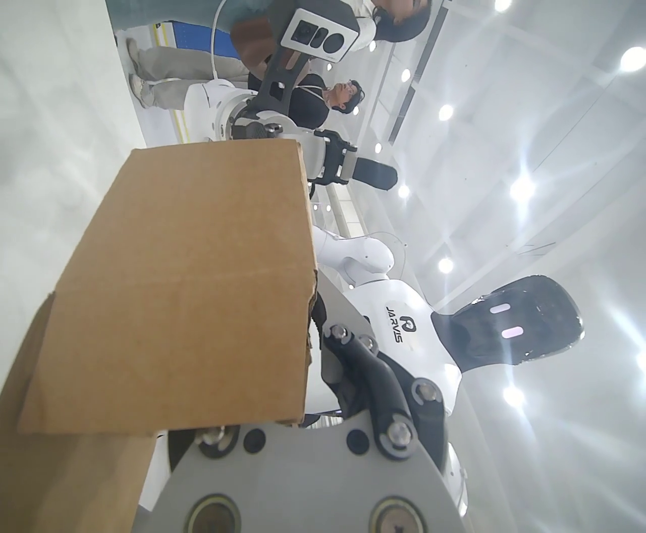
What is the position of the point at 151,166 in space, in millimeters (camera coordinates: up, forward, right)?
(41, 93, -62)

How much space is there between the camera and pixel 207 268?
0.066 meters

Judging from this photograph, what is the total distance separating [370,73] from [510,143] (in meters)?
3.649

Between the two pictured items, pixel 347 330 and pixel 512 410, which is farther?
pixel 512 410

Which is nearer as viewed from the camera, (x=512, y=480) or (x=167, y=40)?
(x=167, y=40)

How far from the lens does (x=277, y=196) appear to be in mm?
85

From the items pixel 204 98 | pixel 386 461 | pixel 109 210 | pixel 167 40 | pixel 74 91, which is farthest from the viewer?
pixel 167 40

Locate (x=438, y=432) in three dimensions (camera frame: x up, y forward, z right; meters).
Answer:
(-0.044, 0.064, 0.036)

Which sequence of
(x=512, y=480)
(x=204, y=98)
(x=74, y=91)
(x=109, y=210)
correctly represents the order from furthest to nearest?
(x=512, y=480), (x=74, y=91), (x=204, y=98), (x=109, y=210)

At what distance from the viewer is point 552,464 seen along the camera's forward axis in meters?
2.784

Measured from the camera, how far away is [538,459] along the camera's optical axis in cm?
299.6

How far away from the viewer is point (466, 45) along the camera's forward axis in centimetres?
345.1

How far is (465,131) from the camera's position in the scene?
3.892m

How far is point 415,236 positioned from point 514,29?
3.398 m

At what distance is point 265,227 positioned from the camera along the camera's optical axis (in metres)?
0.075

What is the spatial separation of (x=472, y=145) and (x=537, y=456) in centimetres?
475.7

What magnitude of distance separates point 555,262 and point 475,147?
2143 mm

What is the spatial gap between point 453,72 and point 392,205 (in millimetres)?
2531

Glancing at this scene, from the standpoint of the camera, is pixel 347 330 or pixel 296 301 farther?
pixel 347 330

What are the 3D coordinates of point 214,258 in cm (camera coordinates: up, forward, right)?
(0.4, 6.8, -2.6)

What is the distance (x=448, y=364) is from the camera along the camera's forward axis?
0.465 meters

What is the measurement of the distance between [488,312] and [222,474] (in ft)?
1.983

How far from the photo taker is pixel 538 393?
3.027 meters
